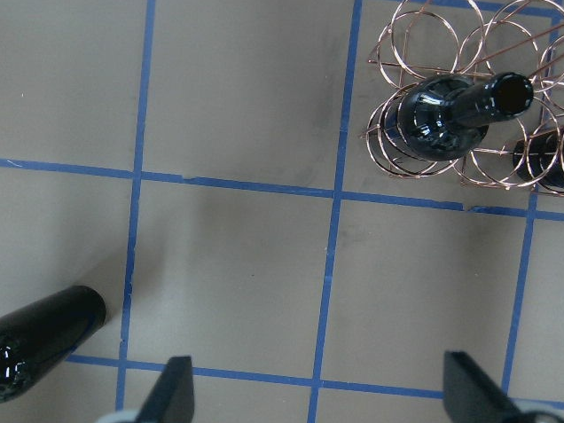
[request] What's the depth of the spot at pixel (493, 218) in this frame in m?
[reply] approx. 0.501 metres
[request] What's the depth of the spot at pixel (107, 90) in this frame in m?
[reply] approx. 0.494 metres
[request] What's the depth of the spot at pixel (343, 222) in this frame in m?
[reply] approx. 0.503 metres
[request] What's the depth of the spot at pixel (289, 199) in this frame in m?
[reply] approx. 0.502 metres
[request] What's the depth of the spot at pixel (129, 27) in this frame in m?
[reply] approx. 0.488 metres
